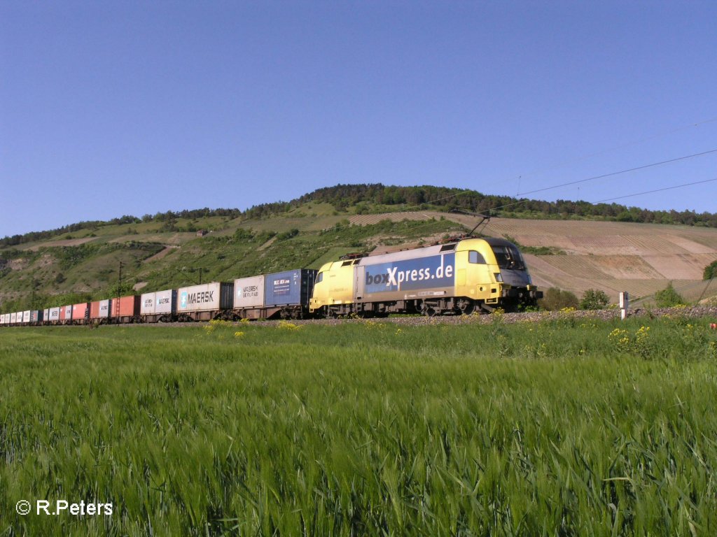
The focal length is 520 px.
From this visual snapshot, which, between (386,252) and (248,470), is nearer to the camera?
(248,470)

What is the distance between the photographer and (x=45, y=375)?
23.6ft

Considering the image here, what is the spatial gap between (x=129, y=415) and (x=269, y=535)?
9.33 ft

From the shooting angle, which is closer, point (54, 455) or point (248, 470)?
point (248, 470)

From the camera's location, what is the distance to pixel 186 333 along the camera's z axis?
97.5 feet

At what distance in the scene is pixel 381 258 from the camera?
32781mm

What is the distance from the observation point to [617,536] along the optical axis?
166 cm

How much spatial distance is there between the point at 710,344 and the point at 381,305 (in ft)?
79.0

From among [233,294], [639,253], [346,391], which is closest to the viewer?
[346,391]

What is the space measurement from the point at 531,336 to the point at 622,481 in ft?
41.0

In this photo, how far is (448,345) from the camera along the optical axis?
583 inches

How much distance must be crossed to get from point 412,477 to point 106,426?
7.93ft

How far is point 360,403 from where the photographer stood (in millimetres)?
3814

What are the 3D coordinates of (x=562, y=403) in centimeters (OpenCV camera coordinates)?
(145, 96, 368)

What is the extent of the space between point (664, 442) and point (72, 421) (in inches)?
158

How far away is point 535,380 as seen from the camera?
5.10 meters

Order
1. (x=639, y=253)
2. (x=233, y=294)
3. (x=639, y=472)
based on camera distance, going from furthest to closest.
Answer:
(x=639, y=253) → (x=233, y=294) → (x=639, y=472)

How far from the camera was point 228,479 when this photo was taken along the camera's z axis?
8.09 feet

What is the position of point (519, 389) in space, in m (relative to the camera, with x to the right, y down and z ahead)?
(1.36, 1.02, 4.38)

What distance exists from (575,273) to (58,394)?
70776mm

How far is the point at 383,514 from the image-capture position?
1978 mm

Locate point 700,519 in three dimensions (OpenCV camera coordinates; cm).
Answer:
(112, 82, 170)

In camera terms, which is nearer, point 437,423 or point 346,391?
point 437,423
